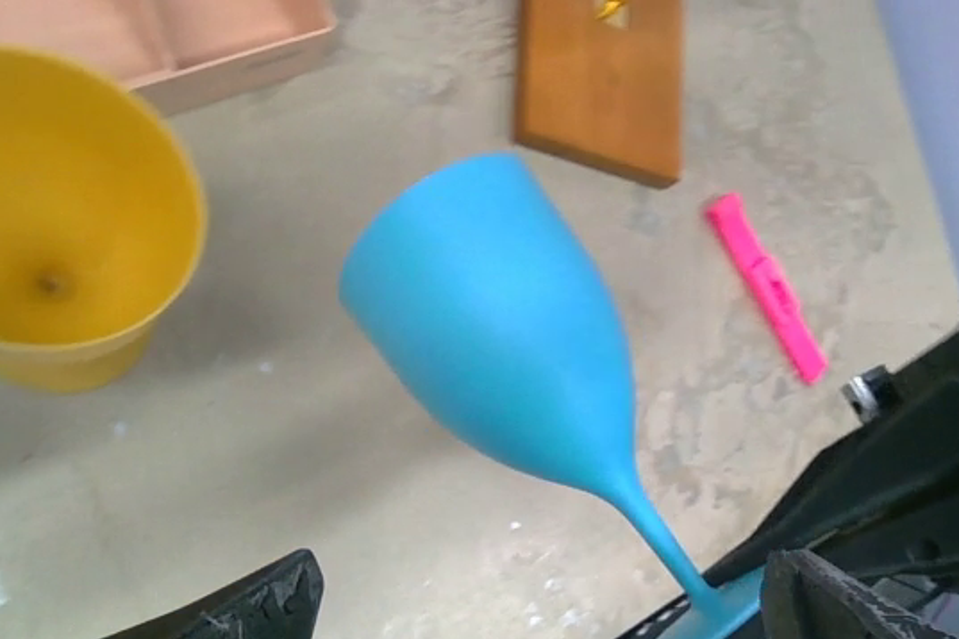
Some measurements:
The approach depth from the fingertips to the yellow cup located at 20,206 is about 155 millimeters.
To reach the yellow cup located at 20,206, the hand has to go left.
